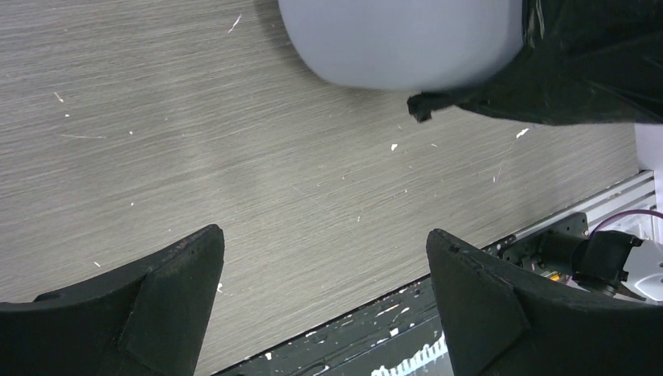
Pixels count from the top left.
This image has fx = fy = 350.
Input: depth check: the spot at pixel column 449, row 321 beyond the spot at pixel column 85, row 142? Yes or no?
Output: No.
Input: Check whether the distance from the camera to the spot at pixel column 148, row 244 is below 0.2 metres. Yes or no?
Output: No.
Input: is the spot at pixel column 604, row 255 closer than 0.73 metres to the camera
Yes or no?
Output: Yes.
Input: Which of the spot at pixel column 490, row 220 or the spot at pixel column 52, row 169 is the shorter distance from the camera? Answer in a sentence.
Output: In the depth comparison of the spot at pixel column 490, row 220 and the spot at pixel column 52, row 169, the closer one is the spot at pixel column 52, row 169.
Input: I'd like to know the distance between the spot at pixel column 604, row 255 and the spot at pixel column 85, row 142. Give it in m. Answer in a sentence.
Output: The vector from the spot at pixel column 604, row 255 to the spot at pixel column 85, row 142 has a length of 0.640 metres.
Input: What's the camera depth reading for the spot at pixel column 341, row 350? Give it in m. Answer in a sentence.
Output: The range from the camera to the spot at pixel column 341, row 350 is 0.462 metres.
